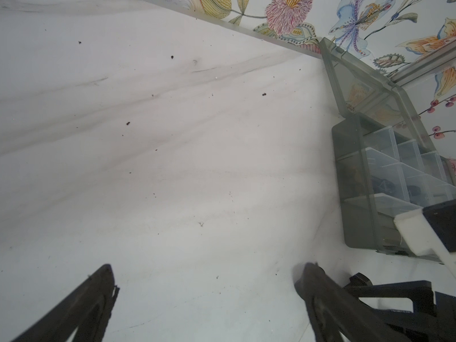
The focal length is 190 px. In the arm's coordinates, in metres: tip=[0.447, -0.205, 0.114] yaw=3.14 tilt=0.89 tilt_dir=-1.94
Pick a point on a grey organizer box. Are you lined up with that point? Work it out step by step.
Grey organizer box: pixel (395, 176)
Spot straight below the gripper: (166, 258)
Error right in the picture ≈ 0.337 m
Error up in the picture ≈ 0.101 m
Picture right, in the arm's axes = (cos(yaw), sin(yaw)) = (cos(3.14), sin(3.14)) = (-1.000, 0.002)
Picture up, in the arm's axes = (-sin(yaw), cos(yaw)) = (-0.002, -1.000)
Move = error right * picture right + error up * picture up = 0.337 * (-1.000, 0.002) + 0.101 * (-0.002, -1.000) = (-0.337, -0.100) m
Target = tip + move = (0.447, -0.205) + (-0.337, -0.100) = (0.110, -0.305) m
Length of the move = sqrt((-0.337)^2 + (-0.100)^2) = 0.352 m
Lined up (within 0.02 m)? 0.352 >= 0.02, so no
